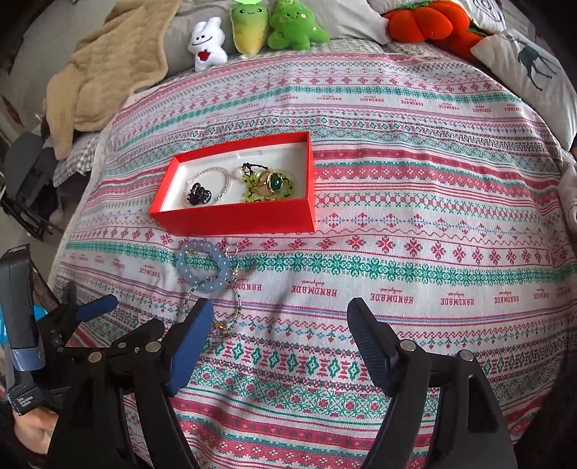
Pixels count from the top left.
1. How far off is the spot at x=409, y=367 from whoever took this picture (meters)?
0.058 m
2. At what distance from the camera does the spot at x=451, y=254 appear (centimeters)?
16.2 cm
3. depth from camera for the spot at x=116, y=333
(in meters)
0.198 m
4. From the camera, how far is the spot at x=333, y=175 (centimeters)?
23.3 cm
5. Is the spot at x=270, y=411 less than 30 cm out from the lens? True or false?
true
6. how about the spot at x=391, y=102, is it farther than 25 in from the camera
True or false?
false
